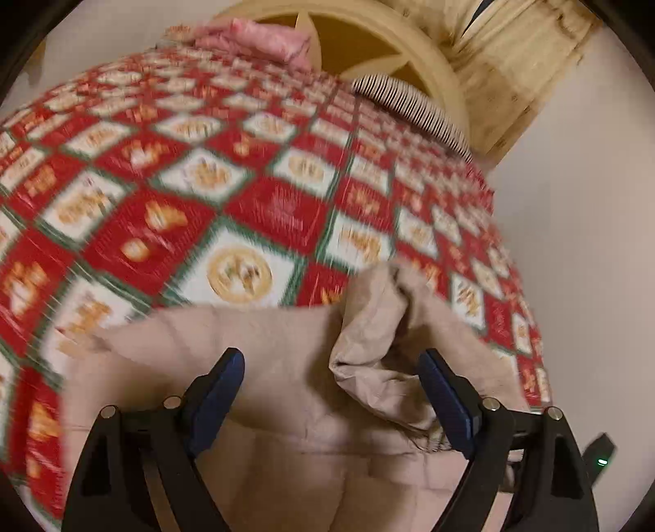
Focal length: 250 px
**which one closer to camera, point (466,322) or point (421,140)?
[A] point (421,140) [B] point (466,322)**
[B]

**If you measured straight from point (327,183) to point (466,322) with a ruler, what would you get?
[A] 40 millimetres [B] 135 millimetres [C] 246 millimetres [D] 74 millimetres**
[C]

**Quick one: depth of point (514,153)?
[A] 1126 millimetres [B] 2081 millimetres**
[A]

